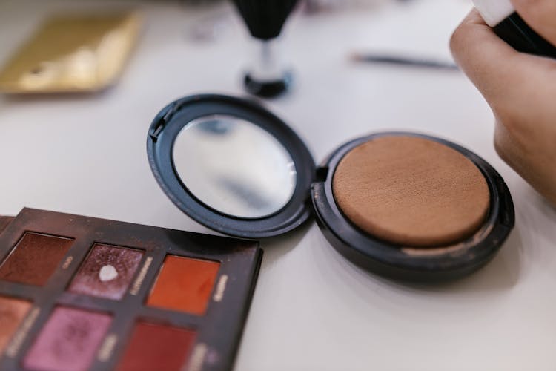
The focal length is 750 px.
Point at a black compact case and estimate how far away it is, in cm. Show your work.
Pixel: (322, 196)
Edge pixels: (150, 139), (494, 252)
Size in pixels = sqrt((494 - 150)^2 + (252 - 139)^2) = 362 px
Real size ≈ 12.9 cm
Distance from the camera = focal length * real size / size in pixels = 750 * 12.9 / 362 = 26.7 cm
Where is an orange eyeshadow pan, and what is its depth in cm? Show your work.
Pixel: (184, 285)
Edge pixels: (147, 303), (219, 266)
Size in pixels = sqrt((219 - 147)^2 + (303 - 266)^2) = 81 px
Real size ≈ 2.8 cm
Distance from the camera = focal length * real size / size in pixels = 750 * 2.8 / 81 = 25.9 cm
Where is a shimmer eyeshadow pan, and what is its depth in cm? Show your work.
Pixel: (107, 271)
Edge pixels: (70, 291), (142, 252)
Size in pixels = sqrt((142 - 70)^2 + (291 - 252)^2) = 82 px
Real size ≈ 2.8 cm
Distance from the camera = focal length * real size / size in pixels = 750 * 2.8 / 82 = 25.6 cm
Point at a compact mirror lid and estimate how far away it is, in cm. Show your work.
Pixel: (230, 165)
Edge pixels: (153, 120), (309, 211)
Size in pixels = sqrt((309 - 153)^2 + (211 - 120)^2) = 181 px
Real size ≈ 6.9 cm
Distance from the camera = focal length * real size / size in pixels = 750 * 6.9 / 181 = 28.6 cm
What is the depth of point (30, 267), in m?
0.26
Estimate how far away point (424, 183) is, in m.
0.27
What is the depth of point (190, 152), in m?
0.28
